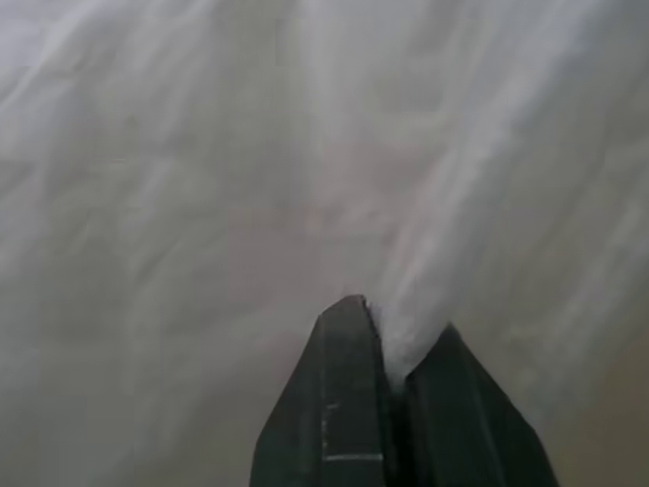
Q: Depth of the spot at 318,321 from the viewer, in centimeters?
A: 7.7cm
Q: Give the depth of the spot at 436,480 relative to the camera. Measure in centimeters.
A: 6.0cm
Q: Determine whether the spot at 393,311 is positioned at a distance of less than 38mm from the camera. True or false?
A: false
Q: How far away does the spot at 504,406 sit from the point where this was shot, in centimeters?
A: 7.0cm
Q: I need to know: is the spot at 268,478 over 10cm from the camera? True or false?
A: false
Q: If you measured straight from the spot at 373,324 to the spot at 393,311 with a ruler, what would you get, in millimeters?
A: 3mm
